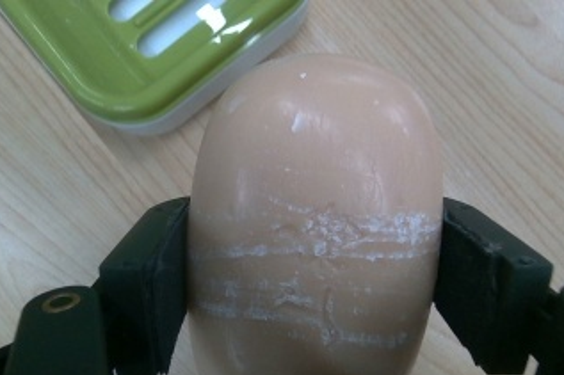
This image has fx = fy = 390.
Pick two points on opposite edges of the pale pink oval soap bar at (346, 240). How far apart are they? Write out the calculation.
Physical size ~ 5.5 cm
Edges: (189, 240), (438, 240)
Size in pixels = 438 - 189 = 249 px
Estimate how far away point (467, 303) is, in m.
0.079
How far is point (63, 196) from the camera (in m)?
0.154
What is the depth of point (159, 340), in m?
0.071
